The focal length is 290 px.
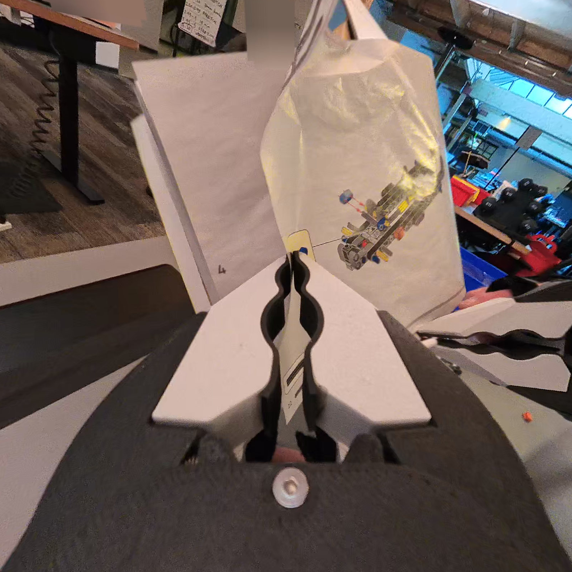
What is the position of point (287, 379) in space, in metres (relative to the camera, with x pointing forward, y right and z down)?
(0.163, 0.001, 0.053)

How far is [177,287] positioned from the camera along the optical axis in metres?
0.402

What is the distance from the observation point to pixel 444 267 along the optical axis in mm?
230

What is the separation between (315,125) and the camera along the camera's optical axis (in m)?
0.146

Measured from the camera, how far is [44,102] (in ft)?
7.815

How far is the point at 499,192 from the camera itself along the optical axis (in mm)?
1834

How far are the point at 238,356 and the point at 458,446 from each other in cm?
5.4

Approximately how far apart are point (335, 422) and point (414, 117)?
213mm

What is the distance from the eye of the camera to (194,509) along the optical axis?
0.154ft

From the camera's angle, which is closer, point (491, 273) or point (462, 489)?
point (462, 489)

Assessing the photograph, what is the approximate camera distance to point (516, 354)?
7.76 inches

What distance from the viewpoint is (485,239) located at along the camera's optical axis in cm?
174.3

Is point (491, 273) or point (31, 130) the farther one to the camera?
point (31, 130)

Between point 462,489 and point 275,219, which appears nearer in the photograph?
point 462,489

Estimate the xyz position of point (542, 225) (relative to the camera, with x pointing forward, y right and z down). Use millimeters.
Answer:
(4684, 4246, -996)

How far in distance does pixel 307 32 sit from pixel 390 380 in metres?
0.138

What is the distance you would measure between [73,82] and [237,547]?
196.8 cm

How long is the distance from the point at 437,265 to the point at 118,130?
3.057 m

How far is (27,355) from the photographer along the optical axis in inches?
10.43

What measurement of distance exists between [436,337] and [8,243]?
5.254ft

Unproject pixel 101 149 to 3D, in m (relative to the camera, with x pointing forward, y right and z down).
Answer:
(2.123, -1.325, -0.984)

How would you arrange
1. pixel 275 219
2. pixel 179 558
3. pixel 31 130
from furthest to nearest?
pixel 31 130 → pixel 275 219 → pixel 179 558

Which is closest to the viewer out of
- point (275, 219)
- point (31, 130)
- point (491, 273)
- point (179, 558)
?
point (179, 558)
